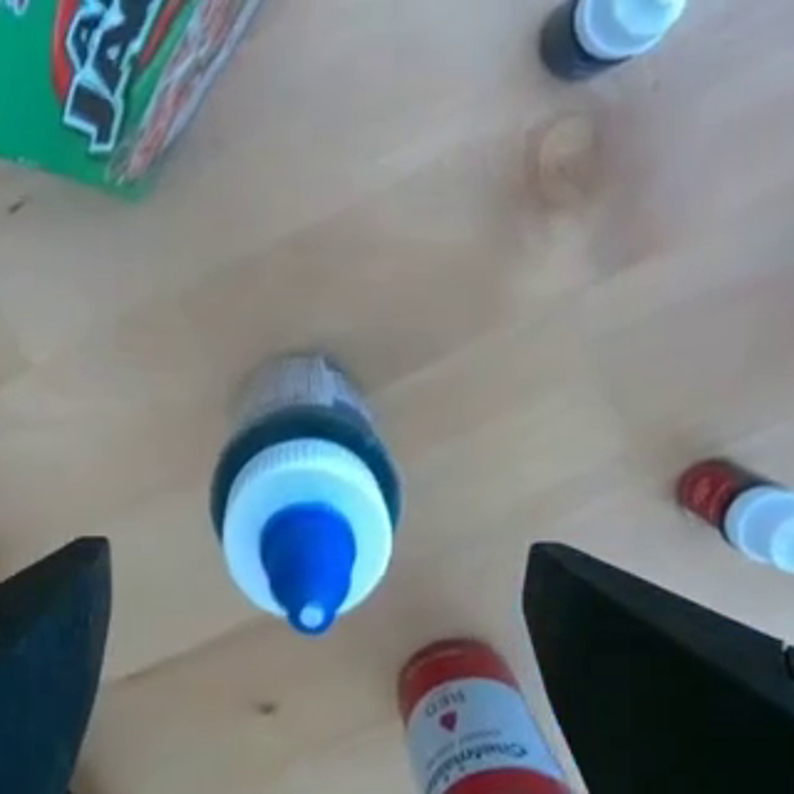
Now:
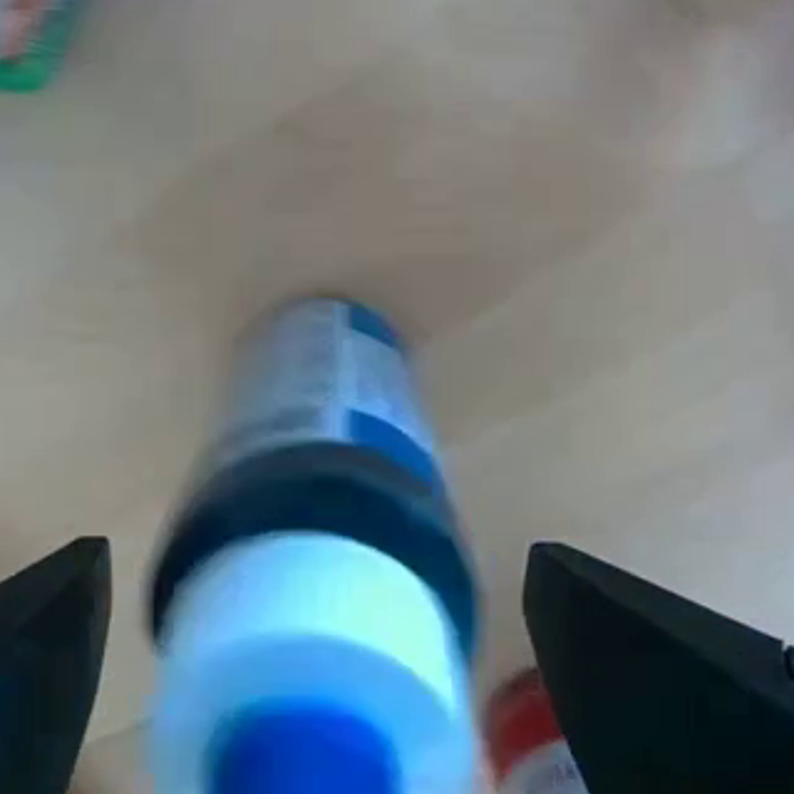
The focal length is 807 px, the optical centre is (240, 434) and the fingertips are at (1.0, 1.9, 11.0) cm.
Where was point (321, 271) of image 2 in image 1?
[303, 338]
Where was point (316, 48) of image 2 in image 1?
[312, 197]
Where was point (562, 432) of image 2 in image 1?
[459, 462]
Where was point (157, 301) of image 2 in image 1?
[189, 347]
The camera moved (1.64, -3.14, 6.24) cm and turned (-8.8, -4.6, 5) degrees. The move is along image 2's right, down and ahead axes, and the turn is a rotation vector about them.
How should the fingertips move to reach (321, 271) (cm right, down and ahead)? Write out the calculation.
In image 1: (303, 338)
Lens distortion: small
Without the rotation = (303, 338) rotated by (8.8, 4.6, -5) degrees = (357, 199)
Parallax in y = 199 - 271 = -72 px
Pixels from centre = 199 - 434 = -235 px
Depth = (focal length * move down - pixels from centre * move ahead) / parallax = (807 * (-3.14) - (-235) * 6.24) / (-72) = (-2533.98 - (-1466.4)) / (-72) = -1067.58 / (-72) = 14.8 cm
Right of the camera = (x - centre x) * depth / focal length = (321 - 240) * 14.8 / 807 = 1.5 cm
Down from the camera = (y - centre y) * depth / focal length = (271 - 434) * 14.8 / 807 = -3.0 cm
From the fingertips = (right, down, depth) - fingertips = (1.5, -3.0, 14.8) - (1.0, 1.9, 11.0) = (0.5, -4.9, 3.8) cm
Between the fingers? no
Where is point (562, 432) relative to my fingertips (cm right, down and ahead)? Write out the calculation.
In image 1: (459, 462)
Lens distortion: small
Without the rotation = (459, 462) rotated by (8.8, 4.6, -5) degrees = (529, 314)
Parallax in y = 314 - 432 = -118 px
Pixels from centre = 314 - 434 = -120 px
Depth = (focal length * move down - pixels from centre * move ahead) / parallax = (807 * (-3.14) - (-120) * 6.24) / (-118) = (-2533.98 - (-748.8)) / (-118) = -1785.18 / (-118) = 15.1 cm
Right of the camera = (x - centre x) * depth / focal length = (562 - 240) * 15.1 / 807 = 6.0 cm
Down from the camera = (y - centre y) * depth / focal length = (432 - 434) * 15.1 / 807 = 0.0 cm
From the fingertips = (right, down, depth) - fingertips = (6.0, 0.0, 15.1) - (1.0, 1.9, 11.0) = (5.0, -1.9, 4.1) cm
Between the fingers? no
